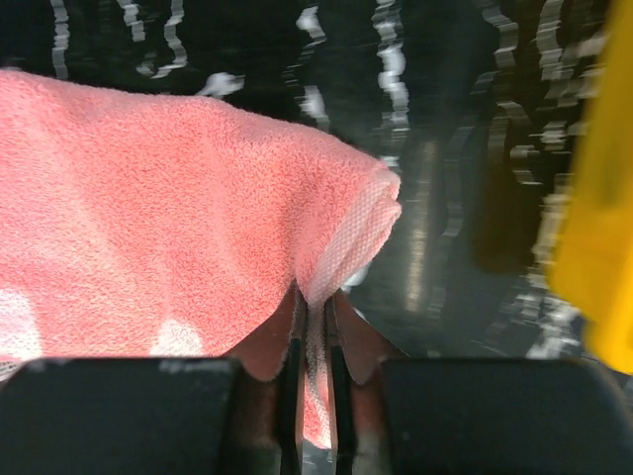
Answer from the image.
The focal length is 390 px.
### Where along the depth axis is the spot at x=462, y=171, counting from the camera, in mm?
The depth is 199mm.

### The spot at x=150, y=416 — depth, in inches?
Around 1.2in.

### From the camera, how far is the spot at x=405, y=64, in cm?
The depth is 17.9cm.

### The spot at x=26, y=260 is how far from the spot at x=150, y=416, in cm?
Roughly 17.3cm.

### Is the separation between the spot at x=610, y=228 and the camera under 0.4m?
Yes.

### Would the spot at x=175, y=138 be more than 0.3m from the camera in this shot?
No.

